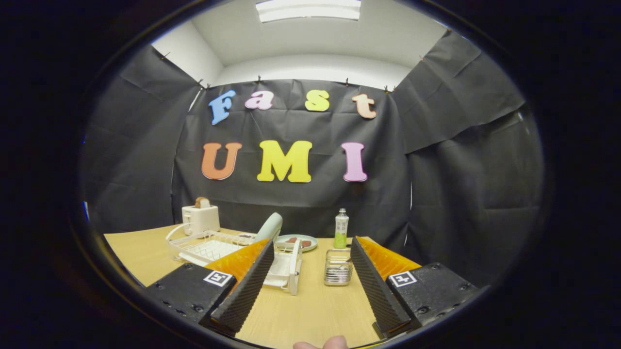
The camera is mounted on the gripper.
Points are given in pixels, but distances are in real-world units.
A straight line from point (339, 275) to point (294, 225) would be 640 millimetres long.
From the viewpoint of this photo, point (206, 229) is 596 millimetres away.
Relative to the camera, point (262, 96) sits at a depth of 1054 millimetres.
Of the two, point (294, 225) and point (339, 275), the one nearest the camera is point (339, 275).
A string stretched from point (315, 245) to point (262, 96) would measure 1262 millimetres.
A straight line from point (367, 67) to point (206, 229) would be 2232 millimetres long.
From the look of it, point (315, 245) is 617 millimetres from the camera.
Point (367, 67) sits 1289 millimetres from the camera.
